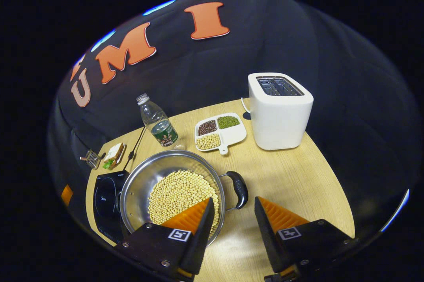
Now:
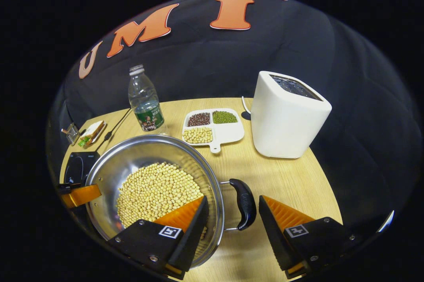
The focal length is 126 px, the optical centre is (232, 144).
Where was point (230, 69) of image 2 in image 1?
[224, 75]
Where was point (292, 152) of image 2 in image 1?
[289, 143]
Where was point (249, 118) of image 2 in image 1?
[249, 117]
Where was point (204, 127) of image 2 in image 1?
[212, 134]
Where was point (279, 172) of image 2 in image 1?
[280, 162]
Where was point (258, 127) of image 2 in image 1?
[255, 127]
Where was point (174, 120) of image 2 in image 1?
[186, 132]
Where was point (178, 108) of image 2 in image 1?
[187, 120]
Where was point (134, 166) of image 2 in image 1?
[159, 176]
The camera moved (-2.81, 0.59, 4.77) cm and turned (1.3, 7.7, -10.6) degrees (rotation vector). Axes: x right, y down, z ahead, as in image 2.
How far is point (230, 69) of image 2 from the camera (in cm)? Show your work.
Same point in image 1: (224, 75)
Lens distortion: too large to triangulate
Depth ≈ 40.0 cm
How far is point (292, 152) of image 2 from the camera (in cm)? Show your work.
Same point in image 1: (289, 143)
Lens distortion: too large to triangulate
Depth ≈ 22.0 cm
